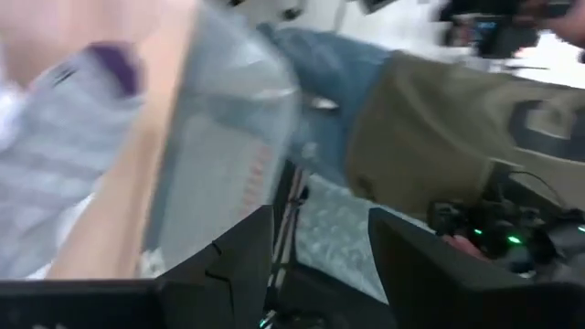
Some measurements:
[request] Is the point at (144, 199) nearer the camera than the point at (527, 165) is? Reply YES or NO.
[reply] YES
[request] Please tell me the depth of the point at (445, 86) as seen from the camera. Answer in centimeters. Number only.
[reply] 63.7
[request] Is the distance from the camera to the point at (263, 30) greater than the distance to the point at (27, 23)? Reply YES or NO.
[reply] YES
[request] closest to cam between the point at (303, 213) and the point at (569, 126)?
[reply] point at (569, 126)
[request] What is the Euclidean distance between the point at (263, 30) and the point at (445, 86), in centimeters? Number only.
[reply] 62.4
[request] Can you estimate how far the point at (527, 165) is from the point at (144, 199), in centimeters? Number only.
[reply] 64.0
